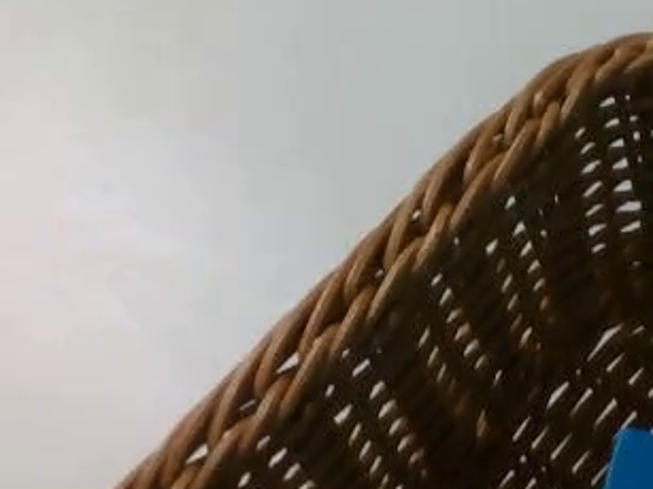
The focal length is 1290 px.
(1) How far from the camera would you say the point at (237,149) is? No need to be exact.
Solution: ~52cm.
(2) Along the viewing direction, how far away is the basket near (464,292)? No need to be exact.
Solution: ~29cm.
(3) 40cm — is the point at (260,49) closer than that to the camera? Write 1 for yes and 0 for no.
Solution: 0
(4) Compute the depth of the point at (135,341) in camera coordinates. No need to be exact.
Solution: ~48cm.
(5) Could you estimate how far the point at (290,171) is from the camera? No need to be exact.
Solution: ~51cm.
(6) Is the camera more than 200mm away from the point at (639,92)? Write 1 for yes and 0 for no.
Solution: 1
